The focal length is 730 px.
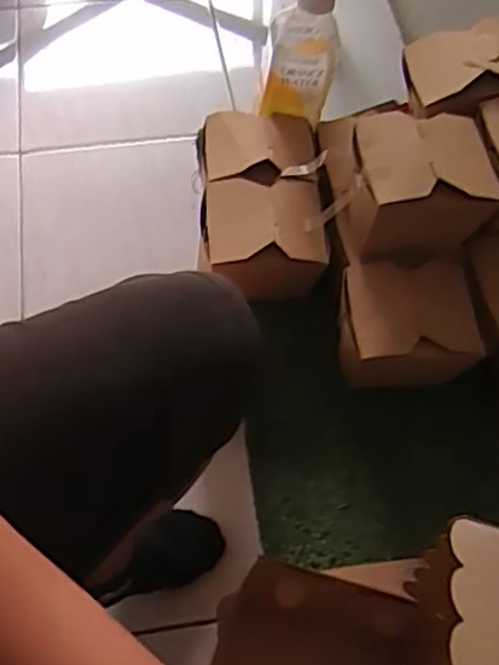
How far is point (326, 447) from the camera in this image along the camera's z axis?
599 mm

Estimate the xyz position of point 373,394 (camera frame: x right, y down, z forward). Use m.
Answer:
(0.103, 0.050, 0.623)

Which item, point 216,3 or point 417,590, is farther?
point 216,3

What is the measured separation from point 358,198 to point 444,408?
20.0 cm

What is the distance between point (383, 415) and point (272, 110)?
289 millimetres

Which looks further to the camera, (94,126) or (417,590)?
(94,126)

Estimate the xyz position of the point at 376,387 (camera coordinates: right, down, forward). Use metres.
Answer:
(0.104, 0.044, 0.622)

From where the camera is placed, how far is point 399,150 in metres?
0.535

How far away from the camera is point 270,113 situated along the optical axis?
2.176ft

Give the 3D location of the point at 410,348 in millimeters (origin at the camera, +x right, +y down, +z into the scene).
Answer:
(121, 11, 565)

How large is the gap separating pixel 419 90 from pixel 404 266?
0.146 metres

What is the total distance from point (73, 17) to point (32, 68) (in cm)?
41.0

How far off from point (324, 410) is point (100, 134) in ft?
2.957

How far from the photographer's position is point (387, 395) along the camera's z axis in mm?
626

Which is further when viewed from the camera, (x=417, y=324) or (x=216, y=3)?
(x=216, y=3)

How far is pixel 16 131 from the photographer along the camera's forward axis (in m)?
1.298

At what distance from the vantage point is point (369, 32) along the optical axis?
4.852 feet

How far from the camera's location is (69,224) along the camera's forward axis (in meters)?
1.262

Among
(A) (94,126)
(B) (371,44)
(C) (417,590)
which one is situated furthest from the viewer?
(B) (371,44)

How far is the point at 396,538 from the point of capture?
0.589m

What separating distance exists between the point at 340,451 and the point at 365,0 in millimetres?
1184

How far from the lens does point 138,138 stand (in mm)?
1324

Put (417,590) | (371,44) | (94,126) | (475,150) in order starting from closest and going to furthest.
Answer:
(417,590)
(475,150)
(94,126)
(371,44)
